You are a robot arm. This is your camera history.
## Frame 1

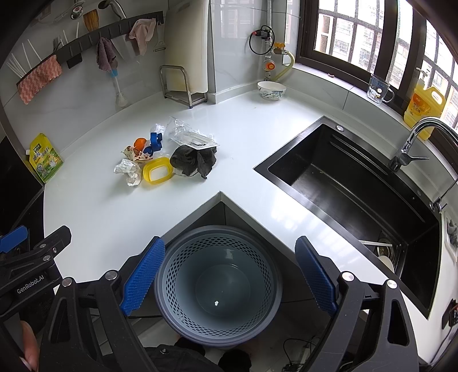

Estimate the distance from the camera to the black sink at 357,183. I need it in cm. 54.7cm
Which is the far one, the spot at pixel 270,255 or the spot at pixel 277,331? The spot at pixel 277,331
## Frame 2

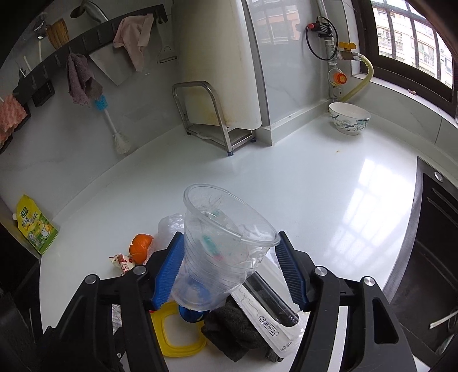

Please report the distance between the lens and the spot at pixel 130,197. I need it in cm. 35.6cm
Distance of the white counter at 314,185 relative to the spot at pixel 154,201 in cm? 30.1cm
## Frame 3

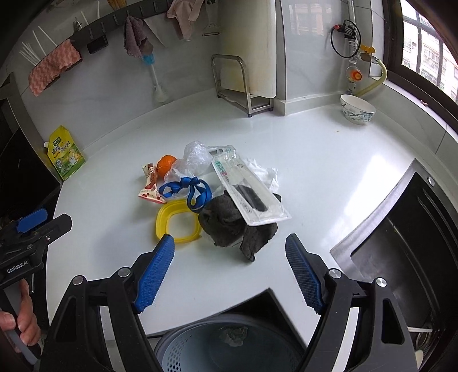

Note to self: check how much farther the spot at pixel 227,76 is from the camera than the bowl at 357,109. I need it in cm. 11.4cm
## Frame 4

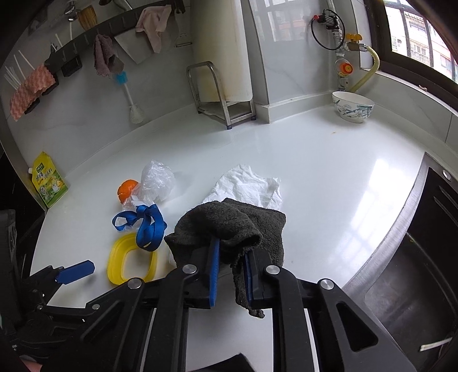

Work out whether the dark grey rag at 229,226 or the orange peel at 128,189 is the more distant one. The orange peel
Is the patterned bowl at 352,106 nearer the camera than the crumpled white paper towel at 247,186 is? No
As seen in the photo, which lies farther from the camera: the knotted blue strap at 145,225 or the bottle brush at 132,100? The bottle brush
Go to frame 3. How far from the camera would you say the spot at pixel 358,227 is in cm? 21.5cm
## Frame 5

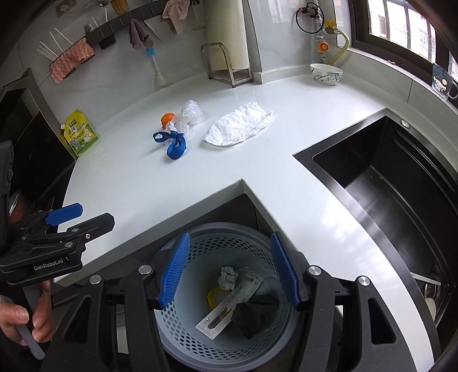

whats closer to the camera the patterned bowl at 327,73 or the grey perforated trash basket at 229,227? The grey perforated trash basket
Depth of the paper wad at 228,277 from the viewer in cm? 44.7cm
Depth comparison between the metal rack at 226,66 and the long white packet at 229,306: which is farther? The metal rack
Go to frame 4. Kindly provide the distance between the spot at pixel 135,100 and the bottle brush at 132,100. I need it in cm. 1.0cm
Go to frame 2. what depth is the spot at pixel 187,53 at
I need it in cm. 29.7cm
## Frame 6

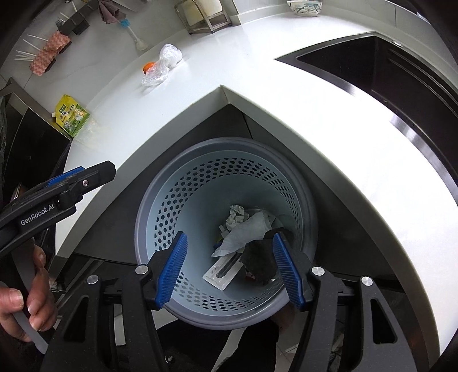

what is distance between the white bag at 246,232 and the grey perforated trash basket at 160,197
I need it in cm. 19.7cm
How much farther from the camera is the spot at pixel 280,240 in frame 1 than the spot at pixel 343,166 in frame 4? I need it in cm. 6.2cm
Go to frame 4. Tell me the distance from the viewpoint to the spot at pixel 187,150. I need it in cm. 35.7cm
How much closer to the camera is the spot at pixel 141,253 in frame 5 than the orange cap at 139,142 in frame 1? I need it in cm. 13.3cm
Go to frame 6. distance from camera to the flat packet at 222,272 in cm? 33.6cm
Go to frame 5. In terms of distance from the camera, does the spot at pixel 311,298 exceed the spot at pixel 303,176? No
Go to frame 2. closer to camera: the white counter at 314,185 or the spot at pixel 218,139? The white counter at 314,185
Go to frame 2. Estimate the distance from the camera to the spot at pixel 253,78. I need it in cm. 22.9cm
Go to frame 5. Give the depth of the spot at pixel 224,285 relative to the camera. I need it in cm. 43.2cm
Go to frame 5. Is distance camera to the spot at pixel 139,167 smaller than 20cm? No
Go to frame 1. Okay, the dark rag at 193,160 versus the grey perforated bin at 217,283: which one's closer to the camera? The dark rag
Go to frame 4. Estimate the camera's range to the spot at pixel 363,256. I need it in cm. 13.7cm
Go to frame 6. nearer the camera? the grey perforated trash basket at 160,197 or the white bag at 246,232 The grey perforated trash basket
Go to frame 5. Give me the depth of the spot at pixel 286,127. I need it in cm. 32.3cm
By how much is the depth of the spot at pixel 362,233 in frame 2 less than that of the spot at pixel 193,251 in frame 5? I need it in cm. 15.1cm
